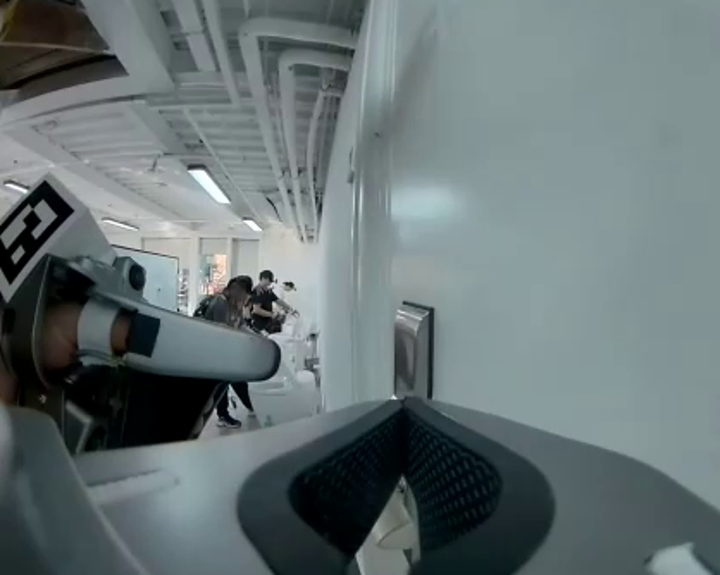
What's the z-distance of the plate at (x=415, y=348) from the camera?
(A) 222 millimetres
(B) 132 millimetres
(A) 222 millimetres
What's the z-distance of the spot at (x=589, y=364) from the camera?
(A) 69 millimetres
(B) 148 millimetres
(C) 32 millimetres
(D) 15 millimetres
(A) 69 millimetres
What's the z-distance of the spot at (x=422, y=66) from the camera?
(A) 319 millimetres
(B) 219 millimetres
(B) 219 millimetres
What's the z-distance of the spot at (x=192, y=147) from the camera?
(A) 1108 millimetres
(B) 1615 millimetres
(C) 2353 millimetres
(C) 2353 millimetres
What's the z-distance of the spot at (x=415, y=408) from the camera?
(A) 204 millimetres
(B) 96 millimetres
(B) 96 millimetres
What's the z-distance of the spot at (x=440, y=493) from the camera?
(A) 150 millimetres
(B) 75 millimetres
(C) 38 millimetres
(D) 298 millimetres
(B) 75 millimetres
